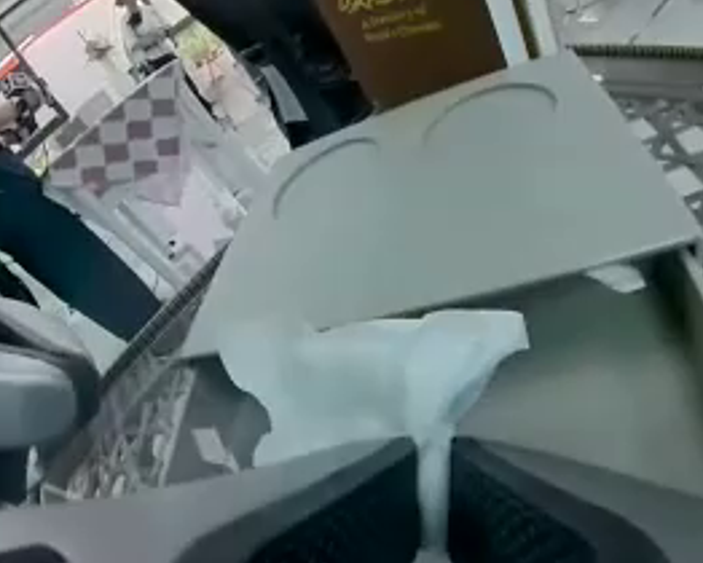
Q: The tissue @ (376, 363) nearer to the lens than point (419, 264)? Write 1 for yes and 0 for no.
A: 1
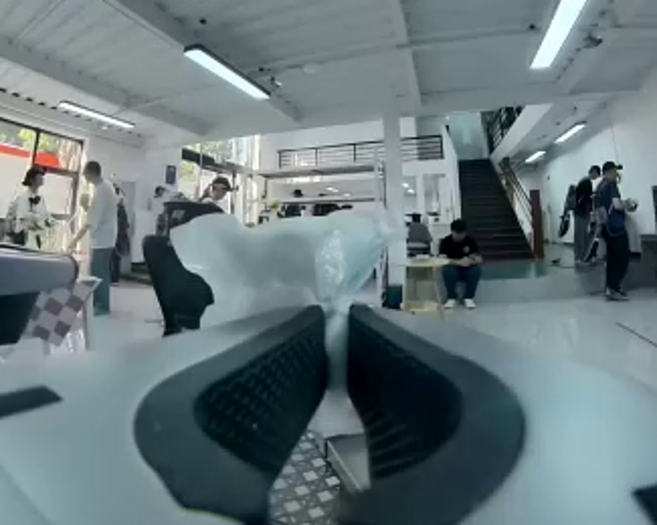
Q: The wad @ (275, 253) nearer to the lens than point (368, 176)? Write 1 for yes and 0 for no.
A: 1
